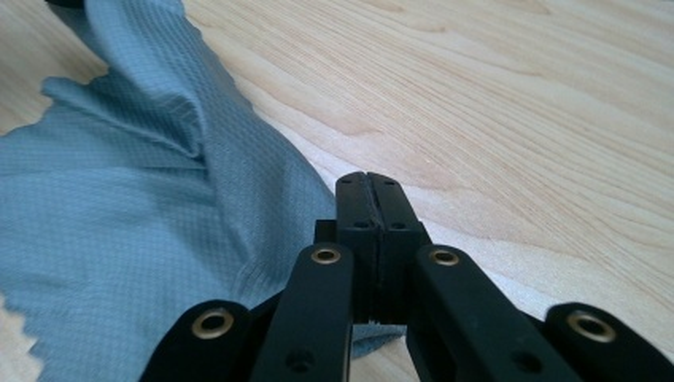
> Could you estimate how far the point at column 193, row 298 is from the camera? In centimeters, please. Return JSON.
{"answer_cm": 12.7}
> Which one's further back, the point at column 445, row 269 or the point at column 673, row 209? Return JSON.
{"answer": "point at column 673, row 209"}
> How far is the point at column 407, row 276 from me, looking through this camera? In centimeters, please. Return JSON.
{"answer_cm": 7.9}
